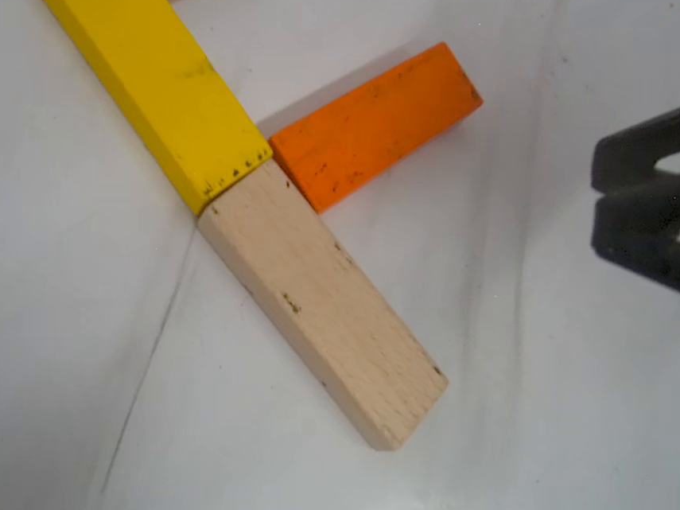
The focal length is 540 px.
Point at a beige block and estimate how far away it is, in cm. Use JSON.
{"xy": [263, 227], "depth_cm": 16.2}
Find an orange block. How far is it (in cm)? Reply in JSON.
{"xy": [364, 131], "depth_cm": 18.5}
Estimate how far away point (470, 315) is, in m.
0.197
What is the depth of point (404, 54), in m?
0.219
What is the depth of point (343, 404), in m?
0.166
